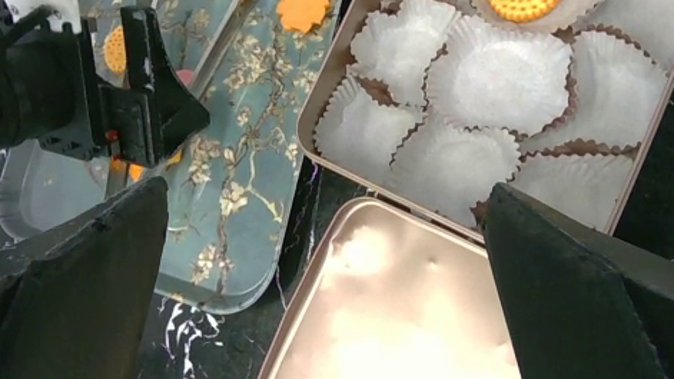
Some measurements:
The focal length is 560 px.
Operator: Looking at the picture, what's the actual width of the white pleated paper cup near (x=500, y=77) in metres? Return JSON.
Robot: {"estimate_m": 0.082}
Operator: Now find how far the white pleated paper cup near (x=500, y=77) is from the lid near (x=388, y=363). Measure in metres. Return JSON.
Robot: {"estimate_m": 0.187}
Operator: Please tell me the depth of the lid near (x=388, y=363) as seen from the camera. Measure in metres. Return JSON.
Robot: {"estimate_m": 0.343}
